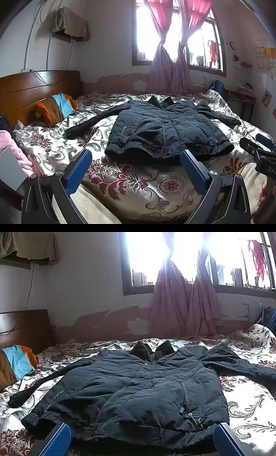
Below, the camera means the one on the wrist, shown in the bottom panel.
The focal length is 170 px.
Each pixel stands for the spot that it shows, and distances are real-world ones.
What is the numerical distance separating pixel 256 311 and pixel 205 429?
165.3cm

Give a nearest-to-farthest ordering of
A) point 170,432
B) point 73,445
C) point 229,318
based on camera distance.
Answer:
point 170,432
point 73,445
point 229,318

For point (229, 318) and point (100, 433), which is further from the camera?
point (229, 318)

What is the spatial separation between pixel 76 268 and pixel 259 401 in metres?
1.870

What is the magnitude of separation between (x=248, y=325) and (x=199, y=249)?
2.903 ft

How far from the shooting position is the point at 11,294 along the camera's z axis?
117.6 centimetres

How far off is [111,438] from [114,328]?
1.454 m

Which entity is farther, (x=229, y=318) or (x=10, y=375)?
(x=229, y=318)

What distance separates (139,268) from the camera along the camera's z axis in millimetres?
1582

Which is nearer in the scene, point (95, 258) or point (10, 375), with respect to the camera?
point (10, 375)

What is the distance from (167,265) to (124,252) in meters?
0.448

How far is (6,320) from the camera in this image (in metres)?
1.066

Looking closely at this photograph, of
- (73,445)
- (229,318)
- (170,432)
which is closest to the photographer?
(170,432)

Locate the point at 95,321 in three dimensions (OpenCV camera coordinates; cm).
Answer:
(-42.4, -23.7, 168.2)

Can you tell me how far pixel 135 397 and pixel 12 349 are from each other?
1113mm

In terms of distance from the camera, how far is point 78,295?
5.439 ft

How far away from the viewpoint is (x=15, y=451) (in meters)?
0.232

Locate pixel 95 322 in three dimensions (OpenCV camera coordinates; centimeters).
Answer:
(-43.1, -22.6, 168.6)

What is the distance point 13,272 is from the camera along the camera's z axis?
117.4 centimetres

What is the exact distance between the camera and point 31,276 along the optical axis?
1411mm

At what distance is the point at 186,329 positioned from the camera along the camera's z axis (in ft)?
4.912

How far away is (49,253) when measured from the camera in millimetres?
1476

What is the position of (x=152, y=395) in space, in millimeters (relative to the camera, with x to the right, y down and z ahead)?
(31, 109, 345)
